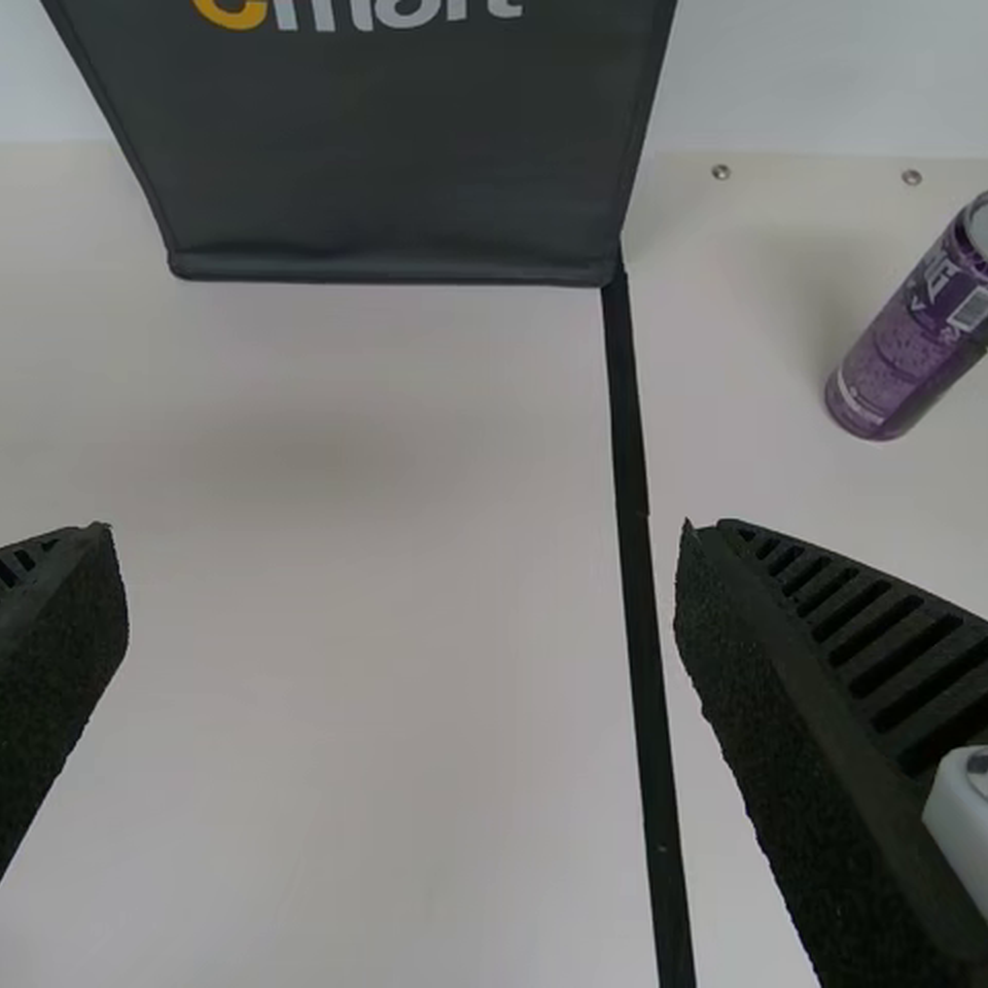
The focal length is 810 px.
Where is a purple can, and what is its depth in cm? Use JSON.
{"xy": [943, 324], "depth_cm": 39.6}
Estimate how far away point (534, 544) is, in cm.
46.3
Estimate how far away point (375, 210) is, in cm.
49.3
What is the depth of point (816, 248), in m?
0.558
